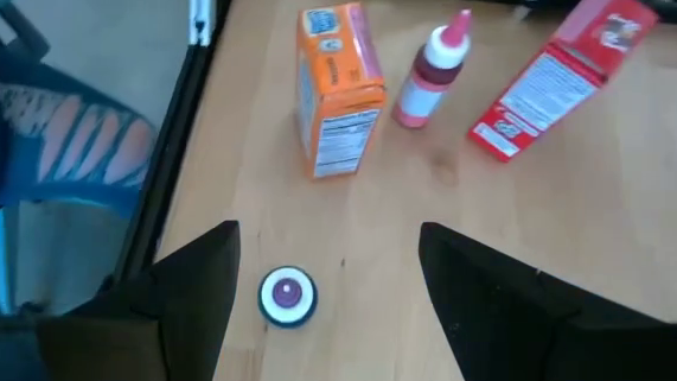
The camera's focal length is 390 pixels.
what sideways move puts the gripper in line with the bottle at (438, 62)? Estimate: 8.8 centimetres right.
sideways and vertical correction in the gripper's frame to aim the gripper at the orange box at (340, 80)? Go 1.3 centimetres right and 2.9 centimetres up.
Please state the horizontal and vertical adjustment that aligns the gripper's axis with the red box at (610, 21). It's 18.1 centimetres right and 6.1 centimetres up in the gripper's frame.
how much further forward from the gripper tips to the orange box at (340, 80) 12.6 centimetres from the fingertips.
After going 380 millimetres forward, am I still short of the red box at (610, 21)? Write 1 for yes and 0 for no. 0
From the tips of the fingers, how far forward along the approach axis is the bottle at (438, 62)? Looks like 18.6 centimetres.
